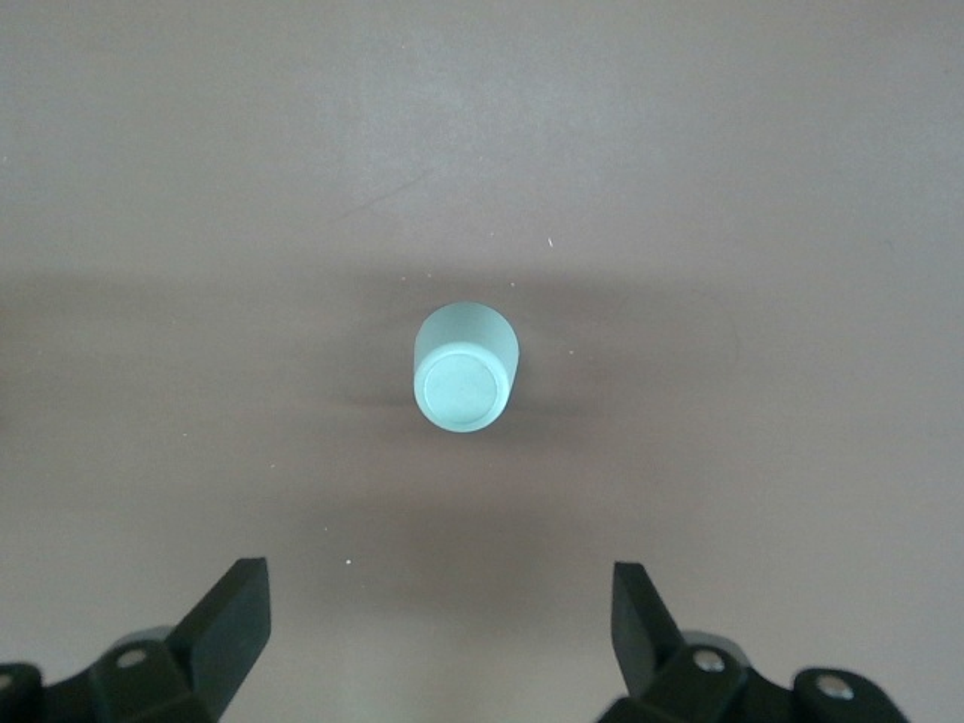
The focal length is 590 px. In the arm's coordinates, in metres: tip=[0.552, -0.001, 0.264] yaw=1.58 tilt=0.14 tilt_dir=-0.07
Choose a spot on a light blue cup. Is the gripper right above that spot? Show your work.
Light blue cup: pixel (467, 345)
Where the gripper would land: (467, 387)
Error right in the picture ≈ 0.001 m
Error up in the picture ≈ 0.025 m
Picture right, in the arm's axes = (cos(yaw), sin(yaw)) = (cos(1.58), sin(1.58)) = (-0.009, 1.000)
Picture up, in the arm's axes = (-sin(yaw), cos(yaw)) = (-1.000, -0.009)
Move = error right * picture right + error up * picture up = 0.001 * (-0.009, 1.000) + 0.025 * (-1.000, -0.009) = (-0.025, 0.001) m
Target = tip + move = (0.552, -0.001) + (-0.025, 0.001) = (0.527, 0.000) m
Distance to move = sqrt((-0.025)^2 + 0.001^2) = 0.025 m
Lined up (within 0.02 m)? 0.025 >= 0.02, so no
